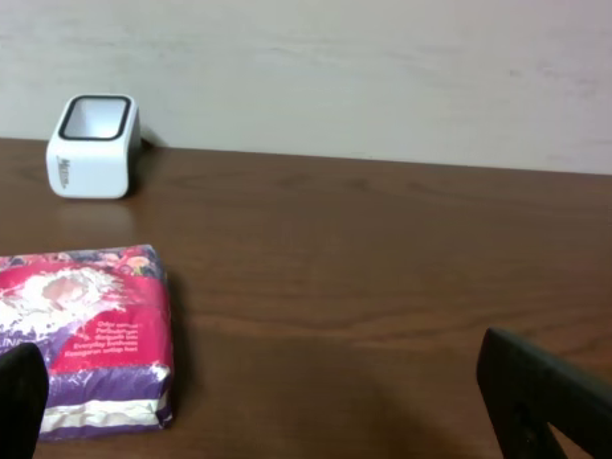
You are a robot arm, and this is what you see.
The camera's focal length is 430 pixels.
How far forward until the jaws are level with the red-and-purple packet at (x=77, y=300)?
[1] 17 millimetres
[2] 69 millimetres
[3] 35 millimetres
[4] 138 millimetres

4

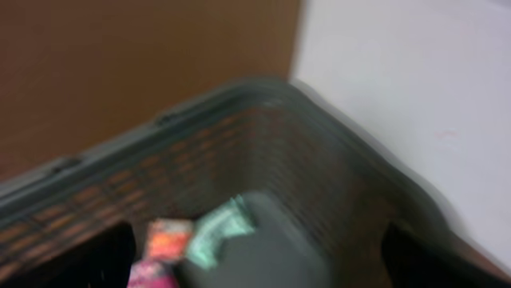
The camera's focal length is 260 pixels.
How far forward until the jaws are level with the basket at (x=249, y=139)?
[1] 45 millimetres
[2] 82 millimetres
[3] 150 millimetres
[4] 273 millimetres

4

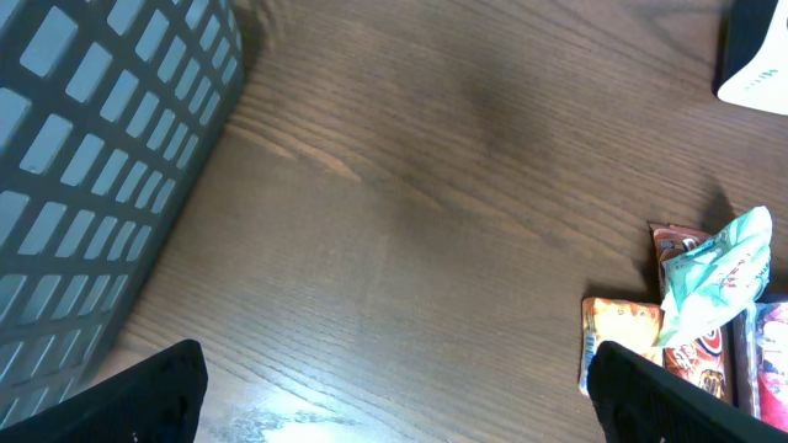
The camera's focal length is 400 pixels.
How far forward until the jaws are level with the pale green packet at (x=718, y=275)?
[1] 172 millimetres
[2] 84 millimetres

1

